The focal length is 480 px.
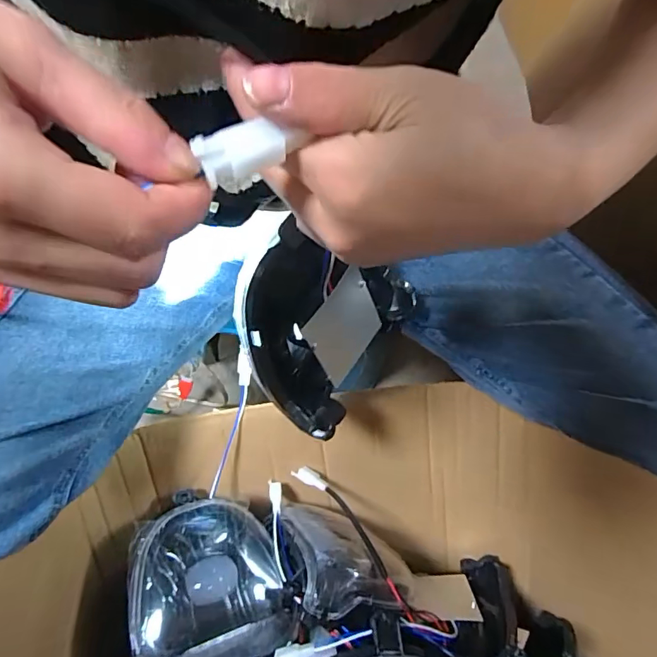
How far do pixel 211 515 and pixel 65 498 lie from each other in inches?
4.66

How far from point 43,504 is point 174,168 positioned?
0.930 feet

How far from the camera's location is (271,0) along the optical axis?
0.186m

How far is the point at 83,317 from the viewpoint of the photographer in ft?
1.096

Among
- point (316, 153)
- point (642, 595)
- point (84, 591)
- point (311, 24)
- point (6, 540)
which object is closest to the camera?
point (316, 153)

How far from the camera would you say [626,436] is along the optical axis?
1.013ft

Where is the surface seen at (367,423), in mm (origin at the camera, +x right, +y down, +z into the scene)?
(36, 92, 452)

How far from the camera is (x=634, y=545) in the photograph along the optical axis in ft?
1.083

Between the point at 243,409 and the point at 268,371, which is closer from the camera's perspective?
the point at 268,371

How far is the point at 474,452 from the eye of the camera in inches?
17.87

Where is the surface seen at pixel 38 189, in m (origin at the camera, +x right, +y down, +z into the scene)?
(-0.067, -0.032, 0.110)

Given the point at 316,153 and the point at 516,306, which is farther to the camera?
the point at 516,306

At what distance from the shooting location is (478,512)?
0.476 metres

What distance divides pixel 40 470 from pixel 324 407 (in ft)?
0.649

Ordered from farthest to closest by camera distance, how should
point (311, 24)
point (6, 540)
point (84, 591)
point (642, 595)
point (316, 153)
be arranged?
point (84, 591) > point (642, 595) > point (6, 540) > point (311, 24) > point (316, 153)

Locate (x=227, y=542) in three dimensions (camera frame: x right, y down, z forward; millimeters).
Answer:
(-85, 180, 387)

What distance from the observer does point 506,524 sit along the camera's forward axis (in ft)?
1.554

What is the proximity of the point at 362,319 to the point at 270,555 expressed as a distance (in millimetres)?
216

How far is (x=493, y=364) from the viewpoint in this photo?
1.218 ft

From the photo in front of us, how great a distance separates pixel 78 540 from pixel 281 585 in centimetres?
17.3

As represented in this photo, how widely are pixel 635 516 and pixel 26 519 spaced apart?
0.394 metres

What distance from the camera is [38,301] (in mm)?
326

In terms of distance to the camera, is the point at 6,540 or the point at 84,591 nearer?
the point at 6,540
